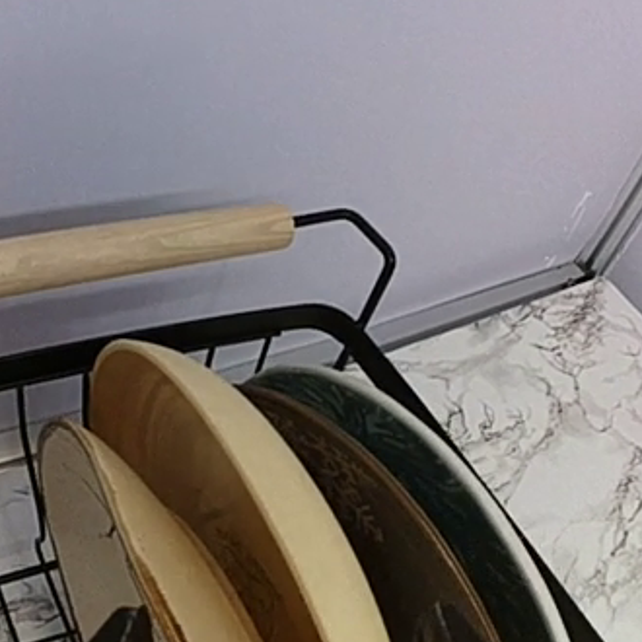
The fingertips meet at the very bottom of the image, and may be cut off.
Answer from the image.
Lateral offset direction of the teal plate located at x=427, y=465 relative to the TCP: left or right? Easy: right.
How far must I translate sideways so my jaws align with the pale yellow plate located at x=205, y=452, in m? 0.02 m to the left to line up with the pale yellow plate located at x=205, y=452.
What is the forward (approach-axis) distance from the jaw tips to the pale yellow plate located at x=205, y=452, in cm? Around 6 cm to go.
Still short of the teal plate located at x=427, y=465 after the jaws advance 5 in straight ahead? No.
